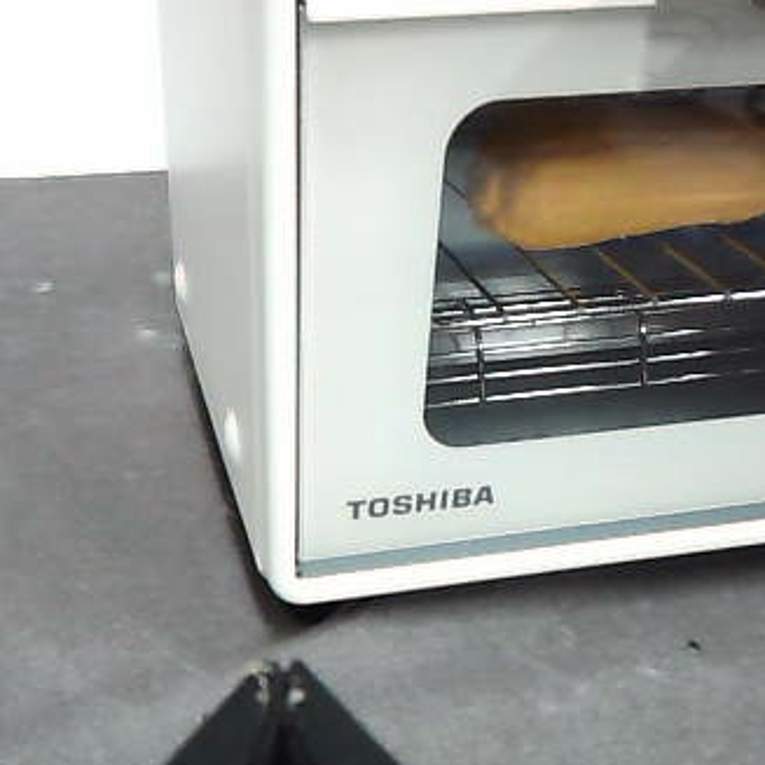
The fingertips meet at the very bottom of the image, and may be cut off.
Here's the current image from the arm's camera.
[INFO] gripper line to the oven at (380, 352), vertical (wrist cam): 0.5 in up.
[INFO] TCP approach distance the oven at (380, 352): 5.7 in.
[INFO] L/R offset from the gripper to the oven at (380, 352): 0.9 in to the right.
